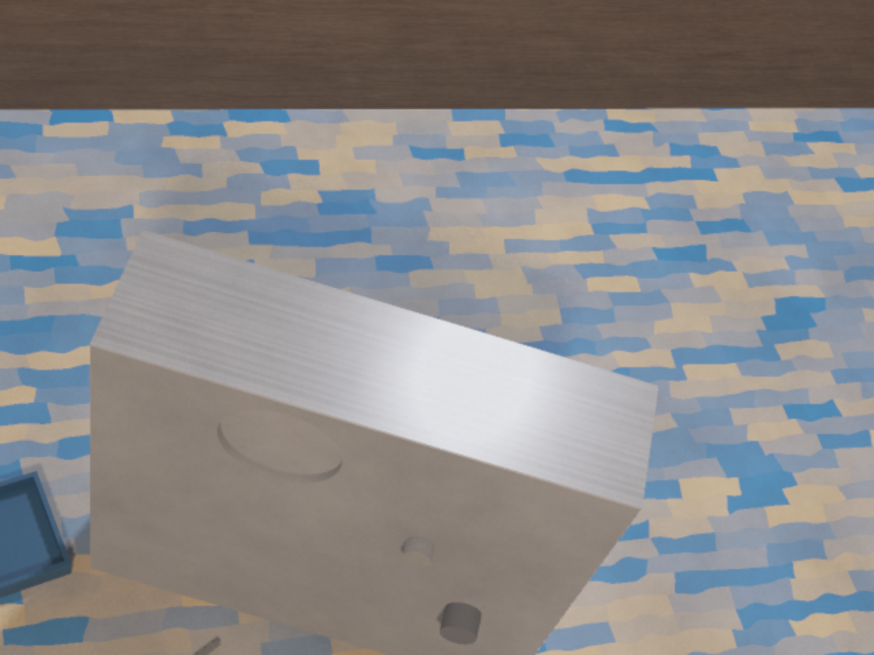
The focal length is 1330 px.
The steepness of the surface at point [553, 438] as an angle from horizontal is 0°.
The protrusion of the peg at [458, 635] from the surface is 1.1cm.
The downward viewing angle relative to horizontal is 53°.
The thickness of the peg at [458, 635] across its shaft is 1.5cm.
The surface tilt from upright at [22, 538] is 90°.
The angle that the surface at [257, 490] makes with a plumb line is 0°.
